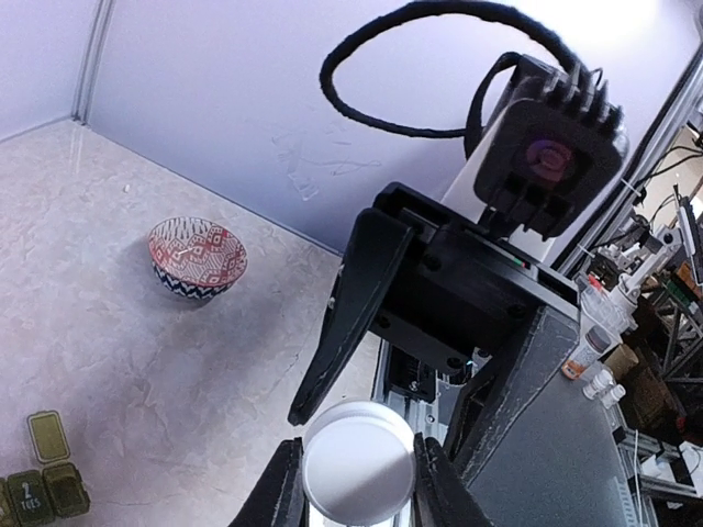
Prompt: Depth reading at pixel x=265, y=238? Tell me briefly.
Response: From the lens, pixel x=265, y=238 is about 58.5 cm away.

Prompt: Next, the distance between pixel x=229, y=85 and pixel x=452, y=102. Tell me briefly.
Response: A straight line from pixel x=229, y=85 to pixel x=452, y=102 would be 37.9 cm long.

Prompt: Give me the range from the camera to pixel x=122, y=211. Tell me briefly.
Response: The estimated depth of pixel x=122, y=211 from the camera is 47.6 cm.

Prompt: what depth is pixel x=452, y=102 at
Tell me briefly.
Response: Seen from the camera, pixel x=452, y=102 lies at a depth of 56.9 cm.

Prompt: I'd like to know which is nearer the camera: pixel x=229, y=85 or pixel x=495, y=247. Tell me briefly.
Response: Of pixel x=495, y=247 and pixel x=229, y=85, the one nearer the lens is pixel x=495, y=247.

